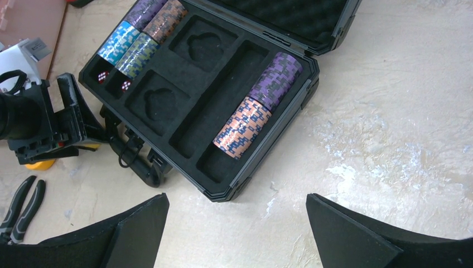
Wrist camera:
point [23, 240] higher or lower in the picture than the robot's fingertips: lower
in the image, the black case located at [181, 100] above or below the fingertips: above
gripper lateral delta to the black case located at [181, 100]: 78 millimetres left
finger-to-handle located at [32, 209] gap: 448 millimetres
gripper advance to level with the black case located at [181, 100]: 204 millimetres
